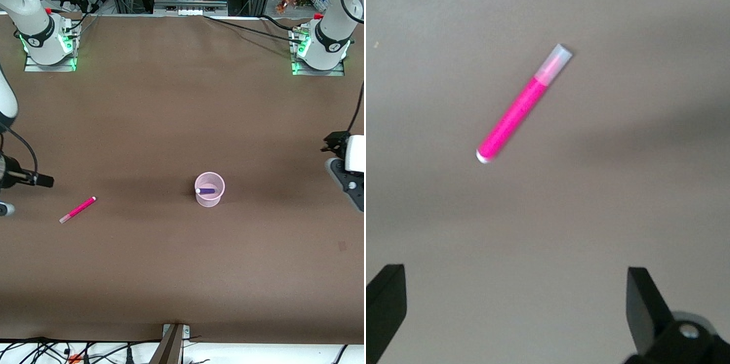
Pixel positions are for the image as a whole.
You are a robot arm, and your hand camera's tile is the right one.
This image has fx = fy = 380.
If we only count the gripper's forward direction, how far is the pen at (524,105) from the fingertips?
roughly 0.20 m
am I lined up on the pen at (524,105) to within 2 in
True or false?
false
